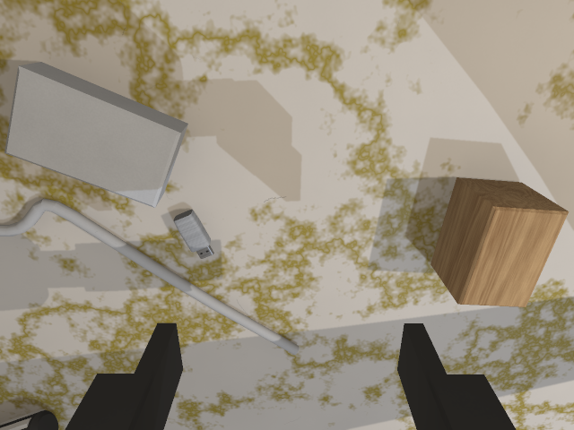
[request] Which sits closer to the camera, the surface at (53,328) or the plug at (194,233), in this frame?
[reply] plug at (194,233)
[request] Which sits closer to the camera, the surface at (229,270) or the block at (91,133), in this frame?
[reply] block at (91,133)
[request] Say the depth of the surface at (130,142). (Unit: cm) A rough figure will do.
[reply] 17
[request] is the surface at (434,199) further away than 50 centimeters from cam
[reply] No
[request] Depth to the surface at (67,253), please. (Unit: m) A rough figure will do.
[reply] 0.21
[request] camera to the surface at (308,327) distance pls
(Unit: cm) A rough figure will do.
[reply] 25
